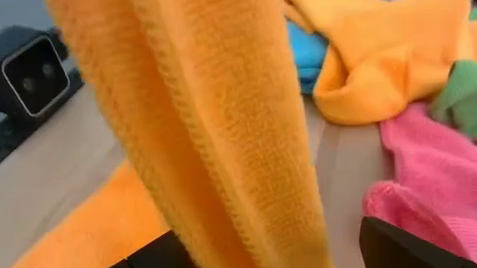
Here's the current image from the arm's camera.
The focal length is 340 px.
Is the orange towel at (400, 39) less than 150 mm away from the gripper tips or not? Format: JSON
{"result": false}
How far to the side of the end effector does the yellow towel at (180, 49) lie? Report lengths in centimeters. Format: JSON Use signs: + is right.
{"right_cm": -2.5}
